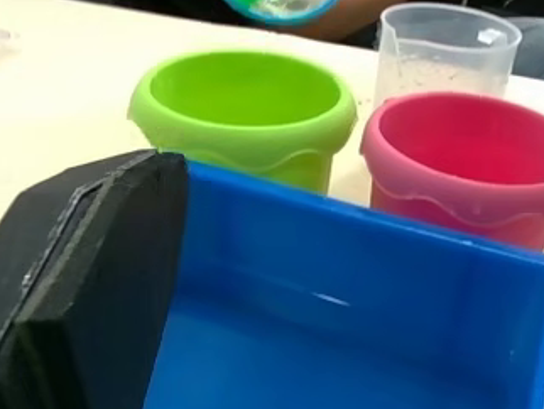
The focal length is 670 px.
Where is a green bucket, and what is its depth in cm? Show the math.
Position in the image: (289, 130)
Opposite edges: (141, 82), (348, 136)
Size in the image = sqrt((348 - 141)^2 + (136 - 82)^2) = 214 px
Physical size: about 11.1 cm
Distance = focal length * physical size / size in the image = 670 * 11.1 / 214 = 34.8 cm
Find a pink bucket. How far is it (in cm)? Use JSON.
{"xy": [477, 164], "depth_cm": 39.1}
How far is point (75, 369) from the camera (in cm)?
6.1
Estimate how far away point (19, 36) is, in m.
0.646
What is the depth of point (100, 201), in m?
0.071
